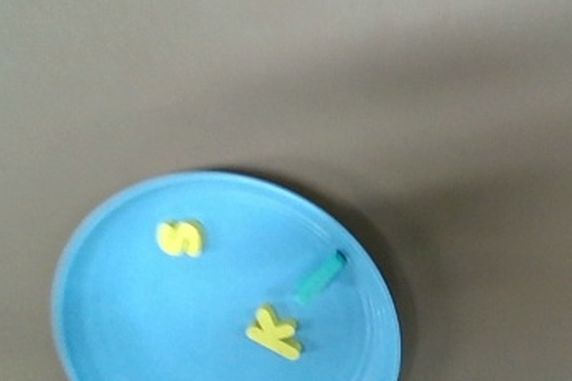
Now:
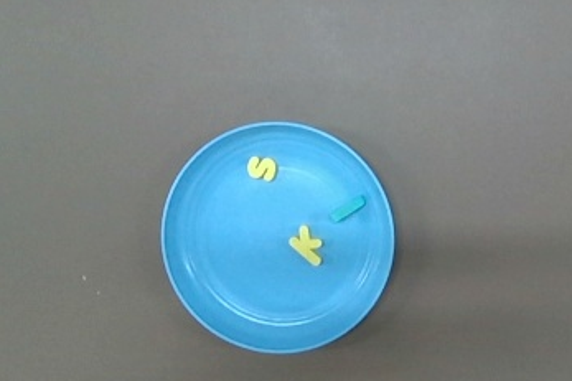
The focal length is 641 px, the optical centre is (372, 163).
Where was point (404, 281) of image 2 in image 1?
[430, 355]
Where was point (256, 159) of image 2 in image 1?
[167, 226]
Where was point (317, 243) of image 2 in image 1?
[288, 329]
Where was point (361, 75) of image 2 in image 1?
[295, 64]
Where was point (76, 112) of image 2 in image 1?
out of view
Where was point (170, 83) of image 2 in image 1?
[15, 136]
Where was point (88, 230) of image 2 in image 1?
out of view
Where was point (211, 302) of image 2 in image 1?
out of view
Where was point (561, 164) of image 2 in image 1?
out of view
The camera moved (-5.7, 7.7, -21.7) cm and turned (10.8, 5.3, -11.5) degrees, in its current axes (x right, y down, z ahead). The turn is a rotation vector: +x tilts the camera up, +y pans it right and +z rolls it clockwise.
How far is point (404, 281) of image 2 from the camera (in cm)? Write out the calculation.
Same point in image 1: (430, 355)
Lens distortion: small
With the camera's turn undone = (430, 355) rotated by (-10.8, -5.3, 11.5) degrees = (318, 498)
Disparity in y = 498 − 281 = 217 px
Pixels from centre = 498 − 163 = 335 px
Depth = (focal length × move down − pixels from centre × move ahead) / disparity = (641 × 7.7 − 335 × (-21.7)) / 217 = (4935.7 − (-7269.5)) / 217 = 12205.2 / 217 = 56.2 cm
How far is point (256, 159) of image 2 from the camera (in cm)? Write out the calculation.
Same point in image 1: (167, 226)
Lens distortion: small
With the camera's turn undone = (167, 226) rotated by (-10.8, -5.3, 11.5) degrees = (70, 304)
Disparity in x = 70 − 256 = -186 px
Pixels from centre = 70 − 372 = -302 px
Depth = (focal length × move right − pixels from centre × move ahead) / disparity = (641 × (-5.7) − (-302) × (-21.7)) / (-186) = (-3653.7 − 6553.4) / (-186) = -10207.1 / (-186) = 54.9 cm
